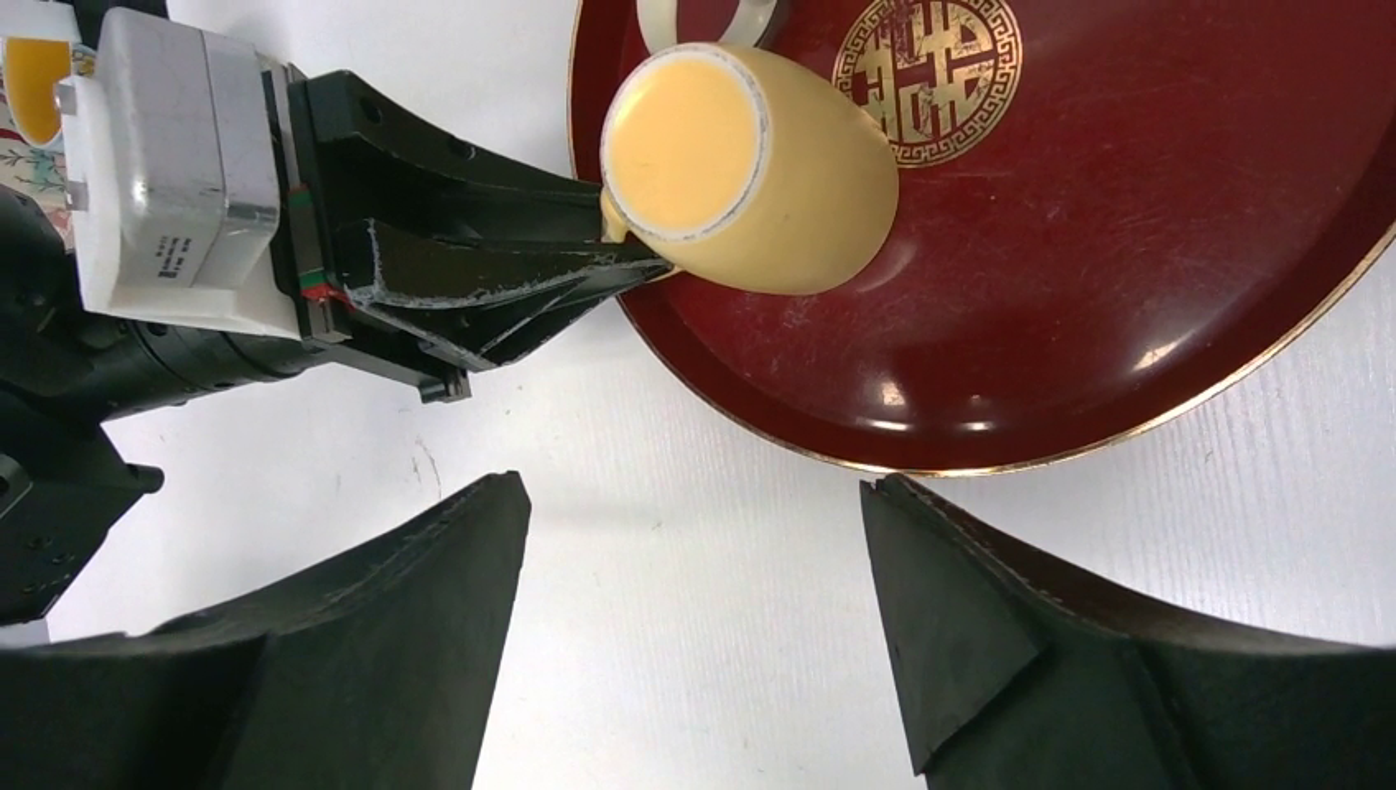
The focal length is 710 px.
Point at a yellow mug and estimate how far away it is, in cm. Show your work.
Location: (748, 160)
Edges: (705, 278), (793, 62)
Apparent size = √((793 − 705)² + (278 − 62)²) = 233 px
Actual size ≈ 6.9 cm
Distance from the camera = focal length × actual size ÷ apparent size = 710 × 6.9 ÷ 233 = 21.0 cm
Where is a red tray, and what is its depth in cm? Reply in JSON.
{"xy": [1146, 140], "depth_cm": 23.8}
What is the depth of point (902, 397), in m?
0.28
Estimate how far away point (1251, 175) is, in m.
0.23
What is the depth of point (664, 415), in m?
0.34
